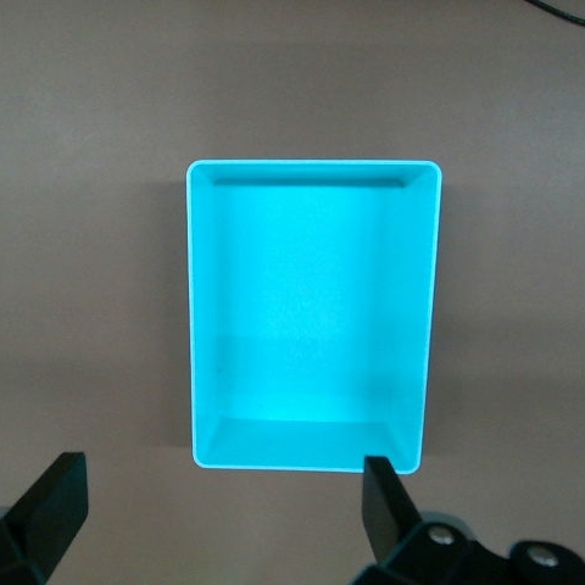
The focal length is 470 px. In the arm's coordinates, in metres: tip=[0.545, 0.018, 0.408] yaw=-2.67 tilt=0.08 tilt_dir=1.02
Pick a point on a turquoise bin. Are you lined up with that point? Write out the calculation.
Turquoise bin: at (312, 252)
Where the gripper would land: (270, 291)
Error right in the image ≈ 0.050 m
Error up in the image ≈ 0.045 m
Image right, in the arm's axes = (cos(yaw), sin(yaw)) = (cos(-2.67), sin(-2.67)) = (-0.891, -0.454)
Image up, in the arm's axes = (-sin(yaw), cos(yaw)) = (0.454, -0.891)
Move = error right × image right + error up × image up = 0.050 × (-0.891, -0.454) + 0.045 × (0.454, -0.891) = (-0.024, -0.063) m
New position = tip + move = (0.545, 0.018) + (-0.024, -0.063) = (0.521, -0.045) m
Distance to move = √((-0.024)² + (-0.063)²) = 0.067 m
Lined up (within 0.02 m)? 0.067 ≥ 0.02, so no
